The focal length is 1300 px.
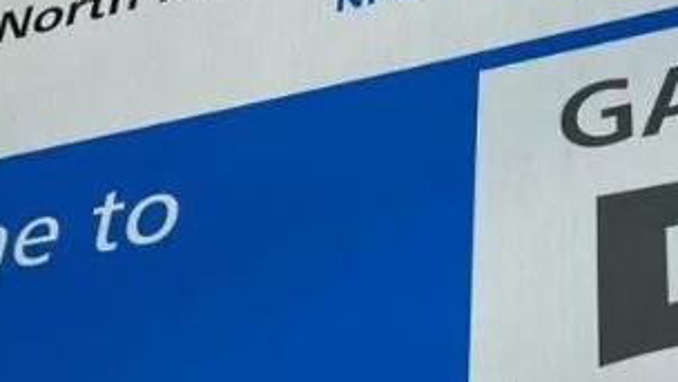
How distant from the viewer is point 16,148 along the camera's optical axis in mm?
1897

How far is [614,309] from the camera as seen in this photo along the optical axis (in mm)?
1314

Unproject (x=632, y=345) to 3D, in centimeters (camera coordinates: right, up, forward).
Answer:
(29, -15, 128)

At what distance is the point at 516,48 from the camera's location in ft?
5.23

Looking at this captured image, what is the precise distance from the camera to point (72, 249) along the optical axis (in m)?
1.70

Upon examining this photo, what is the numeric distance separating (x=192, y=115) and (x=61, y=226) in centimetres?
23

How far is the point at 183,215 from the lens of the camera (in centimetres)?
167

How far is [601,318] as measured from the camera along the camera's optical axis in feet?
4.31

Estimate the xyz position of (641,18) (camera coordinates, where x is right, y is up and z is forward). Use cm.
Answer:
(36, 20, 153)

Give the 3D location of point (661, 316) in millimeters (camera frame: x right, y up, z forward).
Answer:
(320, -124, 1283)

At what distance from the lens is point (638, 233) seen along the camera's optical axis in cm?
135

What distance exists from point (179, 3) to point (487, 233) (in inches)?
29.6

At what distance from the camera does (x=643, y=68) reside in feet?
4.87

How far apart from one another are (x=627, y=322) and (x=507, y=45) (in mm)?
444

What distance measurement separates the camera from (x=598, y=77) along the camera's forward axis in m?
1.51

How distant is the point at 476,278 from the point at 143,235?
1.58 ft

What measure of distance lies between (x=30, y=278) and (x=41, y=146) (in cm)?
25
